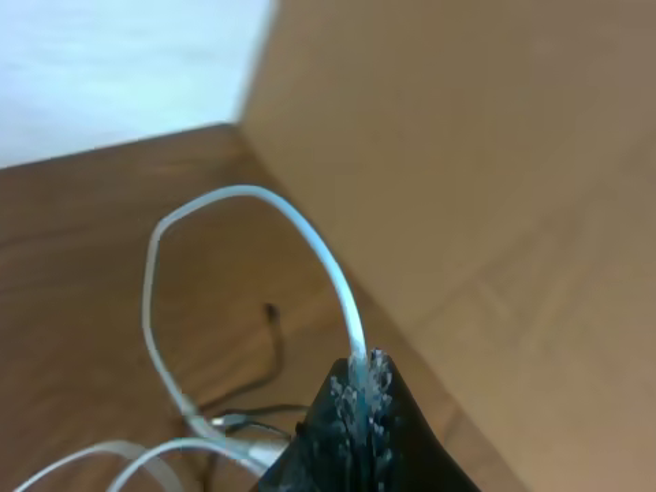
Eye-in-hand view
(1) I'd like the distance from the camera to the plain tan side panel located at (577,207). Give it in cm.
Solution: 38.7 cm
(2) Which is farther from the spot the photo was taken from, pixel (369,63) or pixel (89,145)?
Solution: Pixel (89,145)
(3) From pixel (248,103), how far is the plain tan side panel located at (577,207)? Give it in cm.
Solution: 47.2 cm
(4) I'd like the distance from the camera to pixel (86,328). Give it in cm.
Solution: 45.6 cm
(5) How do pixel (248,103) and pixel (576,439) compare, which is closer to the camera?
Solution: Pixel (576,439)
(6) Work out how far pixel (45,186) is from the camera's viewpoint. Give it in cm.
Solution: 52.9 cm
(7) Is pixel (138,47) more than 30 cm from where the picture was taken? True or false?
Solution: True
